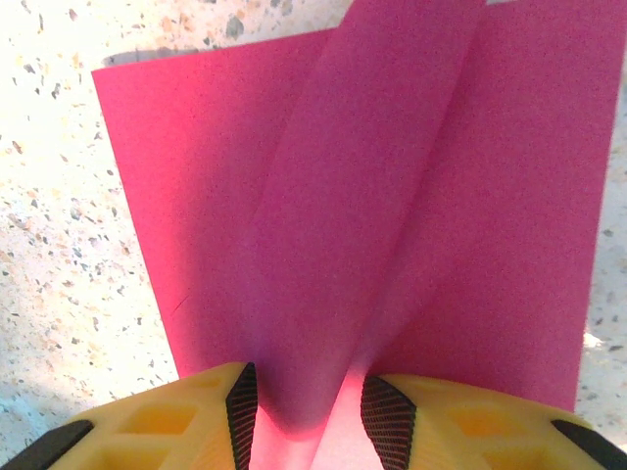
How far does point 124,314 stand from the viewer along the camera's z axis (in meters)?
0.107

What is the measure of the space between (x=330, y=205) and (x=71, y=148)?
6.6 cm

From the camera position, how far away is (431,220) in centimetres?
7.1

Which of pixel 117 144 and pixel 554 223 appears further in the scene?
pixel 117 144

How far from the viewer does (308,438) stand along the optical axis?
0.099 m

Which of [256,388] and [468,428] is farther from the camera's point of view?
[256,388]

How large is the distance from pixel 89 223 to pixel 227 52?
59 millimetres

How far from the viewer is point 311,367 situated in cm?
9.0

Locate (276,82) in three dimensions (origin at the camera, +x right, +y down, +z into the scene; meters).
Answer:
(-0.007, -0.029, 0.070)

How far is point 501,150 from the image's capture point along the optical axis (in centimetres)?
6.4

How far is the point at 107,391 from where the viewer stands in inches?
4.80

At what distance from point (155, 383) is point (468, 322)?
0.090 metres

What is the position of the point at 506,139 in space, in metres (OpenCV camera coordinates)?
(0.031, -0.016, 0.063)

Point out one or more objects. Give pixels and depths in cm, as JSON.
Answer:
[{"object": "sheet", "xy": [343, 196], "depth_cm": 7.4}]

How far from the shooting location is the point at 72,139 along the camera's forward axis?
90 millimetres

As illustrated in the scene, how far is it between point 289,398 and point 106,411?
42 mm

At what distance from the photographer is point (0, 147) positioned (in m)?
0.099

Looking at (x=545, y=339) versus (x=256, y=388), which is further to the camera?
(x=256, y=388)
